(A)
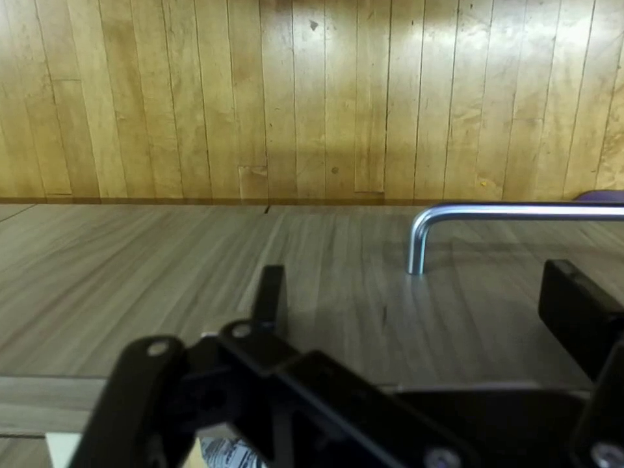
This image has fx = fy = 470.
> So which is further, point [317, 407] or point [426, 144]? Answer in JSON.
{"value": "point [426, 144]"}
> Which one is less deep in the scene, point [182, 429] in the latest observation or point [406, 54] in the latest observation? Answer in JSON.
{"value": "point [182, 429] in the latest observation"}
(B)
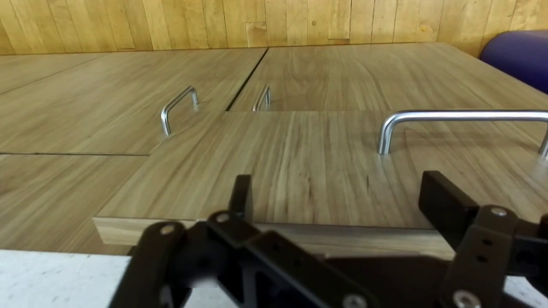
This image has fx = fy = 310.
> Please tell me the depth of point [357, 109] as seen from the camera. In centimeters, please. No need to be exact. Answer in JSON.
{"value_cm": 42}
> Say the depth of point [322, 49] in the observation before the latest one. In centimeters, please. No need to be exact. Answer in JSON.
{"value_cm": 85}
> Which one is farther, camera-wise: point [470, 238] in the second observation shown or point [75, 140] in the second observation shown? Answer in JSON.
{"value": "point [75, 140] in the second observation shown"}
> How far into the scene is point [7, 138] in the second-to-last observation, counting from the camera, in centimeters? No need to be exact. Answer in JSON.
{"value_cm": 95}
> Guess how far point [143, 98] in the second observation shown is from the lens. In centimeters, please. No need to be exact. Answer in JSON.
{"value_cm": 50}
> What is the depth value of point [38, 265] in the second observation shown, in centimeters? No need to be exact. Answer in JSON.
{"value_cm": 16}
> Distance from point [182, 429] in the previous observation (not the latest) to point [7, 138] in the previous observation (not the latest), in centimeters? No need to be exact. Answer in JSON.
{"value_cm": 104}
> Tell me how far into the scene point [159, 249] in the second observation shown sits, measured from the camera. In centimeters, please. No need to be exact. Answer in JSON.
{"value_cm": 9}
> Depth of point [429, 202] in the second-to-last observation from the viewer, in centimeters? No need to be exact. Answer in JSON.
{"value_cm": 93}
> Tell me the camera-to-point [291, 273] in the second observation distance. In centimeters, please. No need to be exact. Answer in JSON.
{"value_cm": 8}
